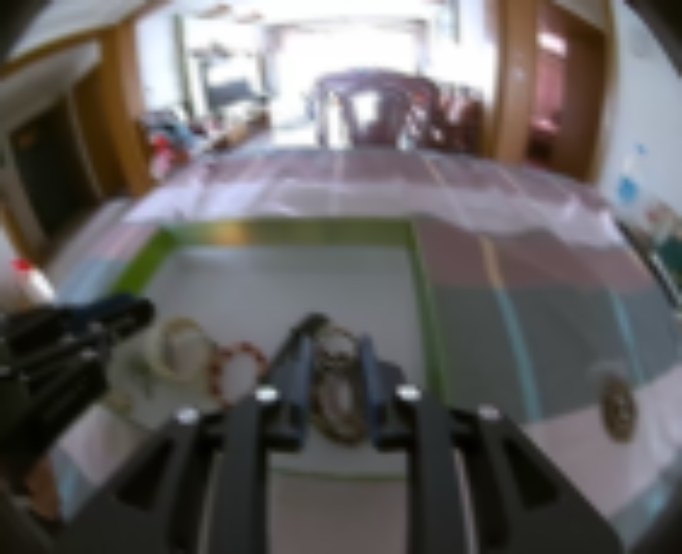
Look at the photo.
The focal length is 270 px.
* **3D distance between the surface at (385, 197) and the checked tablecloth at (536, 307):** 0.29 m
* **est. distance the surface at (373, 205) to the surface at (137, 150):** 3.21 m
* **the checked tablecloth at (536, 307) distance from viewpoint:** 0.24 m
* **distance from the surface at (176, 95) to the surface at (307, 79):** 2.87 m
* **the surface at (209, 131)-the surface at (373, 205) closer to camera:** The surface at (373, 205)
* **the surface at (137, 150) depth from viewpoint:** 2.11 m
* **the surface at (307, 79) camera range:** 4.29 m
